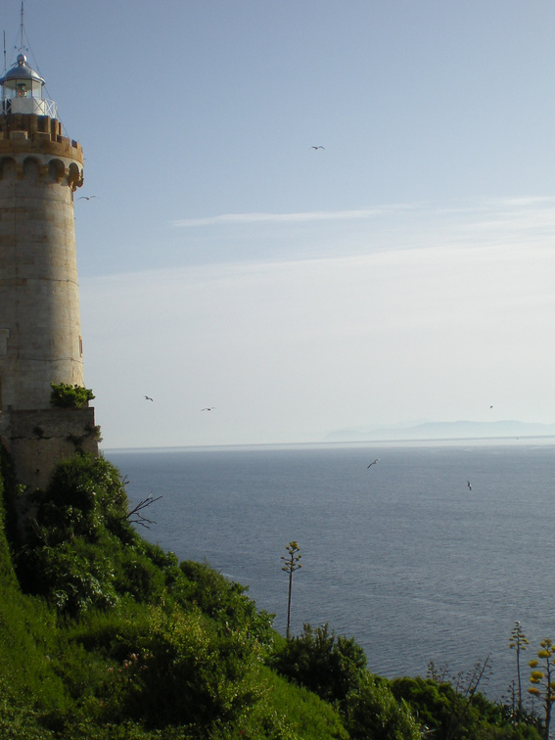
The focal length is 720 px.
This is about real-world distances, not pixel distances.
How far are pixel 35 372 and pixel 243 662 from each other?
48.7 feet

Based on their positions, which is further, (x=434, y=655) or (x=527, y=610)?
(x=527, y=610)

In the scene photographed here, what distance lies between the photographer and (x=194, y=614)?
23.5 meters

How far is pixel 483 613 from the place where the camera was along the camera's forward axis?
51194 millimetres

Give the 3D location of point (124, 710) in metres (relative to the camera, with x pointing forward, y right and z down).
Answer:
(15.09, -3.21, 7.16)

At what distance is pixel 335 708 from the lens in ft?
70.3

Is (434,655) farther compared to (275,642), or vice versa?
(434,655)

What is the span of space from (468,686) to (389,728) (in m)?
21.3

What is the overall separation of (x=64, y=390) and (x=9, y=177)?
26.4ft

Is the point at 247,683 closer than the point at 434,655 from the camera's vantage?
Yes

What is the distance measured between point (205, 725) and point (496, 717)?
19.2m

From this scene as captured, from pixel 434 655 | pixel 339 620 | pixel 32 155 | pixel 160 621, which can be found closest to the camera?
pixel 160 621

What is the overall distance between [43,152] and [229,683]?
2035cm

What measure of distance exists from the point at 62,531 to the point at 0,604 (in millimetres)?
6932

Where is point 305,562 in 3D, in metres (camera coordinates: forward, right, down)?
(70.94, 2.82, 19.07)

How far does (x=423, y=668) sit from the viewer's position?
3924cm

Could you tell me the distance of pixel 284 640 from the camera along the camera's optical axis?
97.7 feet

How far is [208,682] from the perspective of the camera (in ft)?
49.6

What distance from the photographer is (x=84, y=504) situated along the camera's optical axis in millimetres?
25552

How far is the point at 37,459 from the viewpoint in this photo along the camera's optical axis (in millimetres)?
25999

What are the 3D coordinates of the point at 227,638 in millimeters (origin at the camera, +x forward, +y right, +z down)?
(16682, -1159, 6261)

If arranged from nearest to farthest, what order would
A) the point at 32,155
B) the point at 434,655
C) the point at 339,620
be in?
the point at 32,155 < the point at 434,655 < the point at 339,620

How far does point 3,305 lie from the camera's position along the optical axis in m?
26.7
